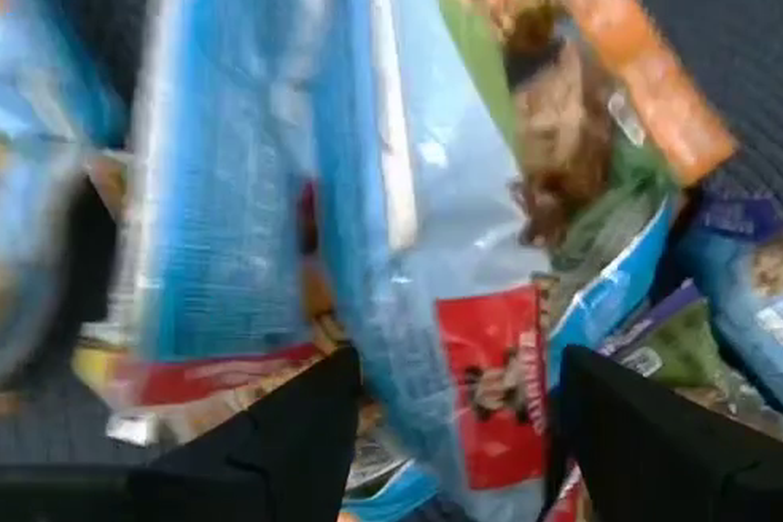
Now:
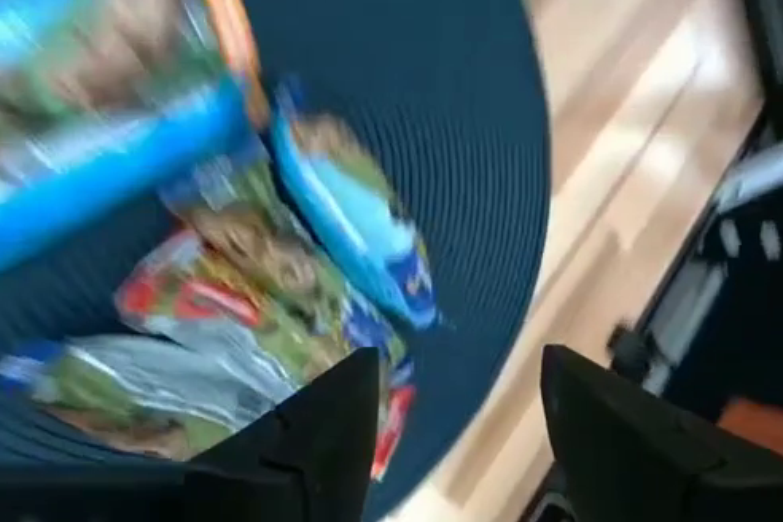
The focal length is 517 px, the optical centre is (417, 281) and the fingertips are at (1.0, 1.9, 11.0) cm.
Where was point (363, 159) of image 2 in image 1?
out of view
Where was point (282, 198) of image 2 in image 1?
[730, 361]
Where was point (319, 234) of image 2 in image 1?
out of view
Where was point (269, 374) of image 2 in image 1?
out of view
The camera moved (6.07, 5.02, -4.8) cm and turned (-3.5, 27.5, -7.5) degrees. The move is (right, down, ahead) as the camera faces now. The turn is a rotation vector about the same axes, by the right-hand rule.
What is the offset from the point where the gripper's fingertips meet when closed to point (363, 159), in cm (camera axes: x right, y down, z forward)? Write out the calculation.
Match in image 1: out of view, so can't triangulate
Estimated depth ≈ 21.3 cm
Right of the camera = (x − centre x) × depth / focal length = (363 − 417) × 21.3 / 517 = -2.2 cm
Down from the camera = (y − centre y) × depth / focal length = (159 − 281) × 21.3 / 517 = -5.0 cm
From the fingertips = (right, down, depth) − fingertips = (-2.2, -5.0, 21.3) − (1.0, 1.9, 11.0) = (-3.2, -6.9, 10.3) cm
Would closing now pinch that exact spot? no
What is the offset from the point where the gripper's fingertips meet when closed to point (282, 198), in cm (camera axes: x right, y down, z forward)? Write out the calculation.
Match in image 1: (730, 361)
Lens distortion: small
Without the rotation = (730, 361) rotated by (3.5, -27.5, 7.5) degrees = (441, 339)
Disparity in x = 441 − 282 = 159 px
Pixels from centre = 441 − 417 = 24 px
Depth = (focal length × move right − pixels from centre × move ahead) / disparity = (517 × 6.07 − 24 × (-4.8)) / 159 = (3138.19 − (-115.2)) / 159 = 3253.39 / 159 = 20.5 cm
Right of the camera = (x − centre x) × depth / focal length = (282 − 417) × 20.5 / 517 = -5.4 cm
Down from the camera = (y − centre y) × depth / focal length = (198 − 281) × 20.5 / 517 = -3.3 cm
From the fingertips = (right, down, depth) − fingertips = (-5.4, -3.3, 20.5) − (1.0, 1.9, 11.0) = (-6.4, -5.2, 9.5) cm
Would closing now pinch that exact spot? no
